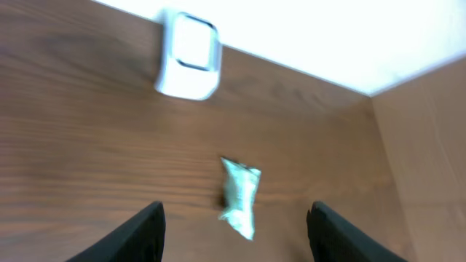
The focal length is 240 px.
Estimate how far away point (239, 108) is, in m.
0.514
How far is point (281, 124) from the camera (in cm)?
58.4
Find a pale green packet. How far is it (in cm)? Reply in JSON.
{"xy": [242, 184], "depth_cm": 41.2}
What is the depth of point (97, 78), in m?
0.354
